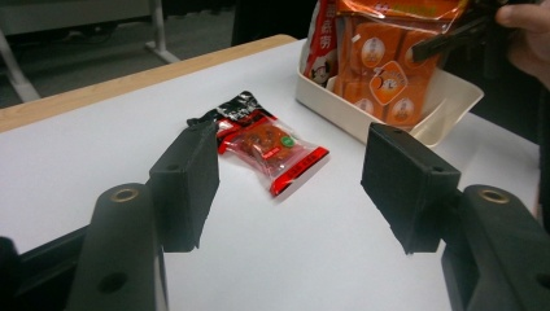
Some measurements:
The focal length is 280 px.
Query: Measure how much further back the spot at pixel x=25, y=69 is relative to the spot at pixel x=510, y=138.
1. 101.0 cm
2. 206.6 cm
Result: 1
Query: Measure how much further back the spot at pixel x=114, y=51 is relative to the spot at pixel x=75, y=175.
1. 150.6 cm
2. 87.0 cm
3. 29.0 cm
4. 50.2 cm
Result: 1
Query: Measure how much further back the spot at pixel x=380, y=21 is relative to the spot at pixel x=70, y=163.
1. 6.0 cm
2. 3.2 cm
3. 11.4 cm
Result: 1
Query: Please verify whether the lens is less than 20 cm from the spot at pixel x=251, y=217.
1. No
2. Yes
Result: 1
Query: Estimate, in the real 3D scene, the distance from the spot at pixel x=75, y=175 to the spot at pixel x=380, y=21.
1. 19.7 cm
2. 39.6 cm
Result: 2
